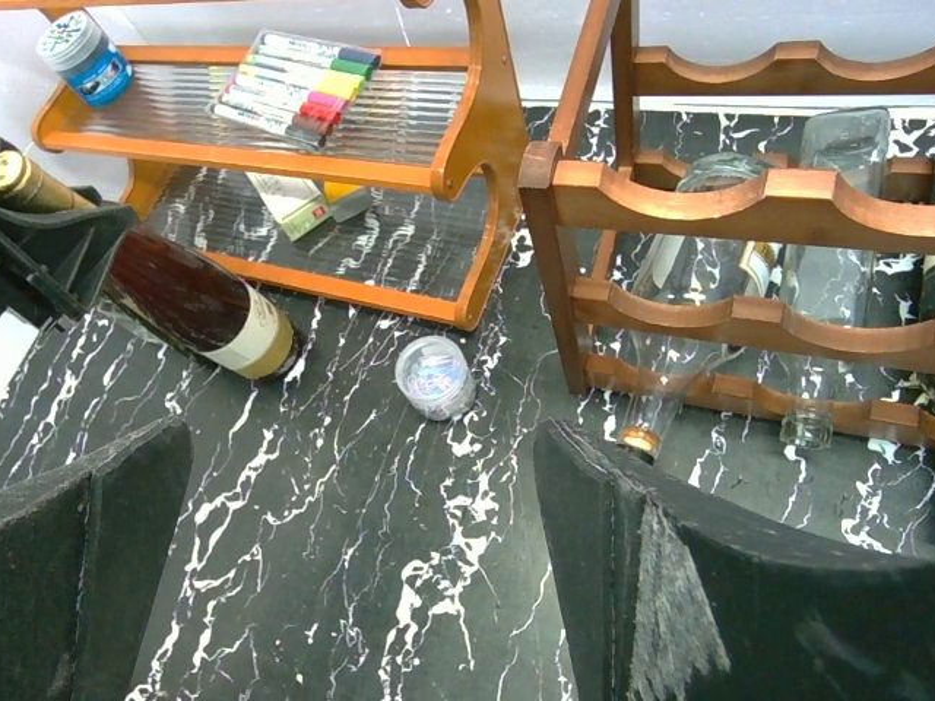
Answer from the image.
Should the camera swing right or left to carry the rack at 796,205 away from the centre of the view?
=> left
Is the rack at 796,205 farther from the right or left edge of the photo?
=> left
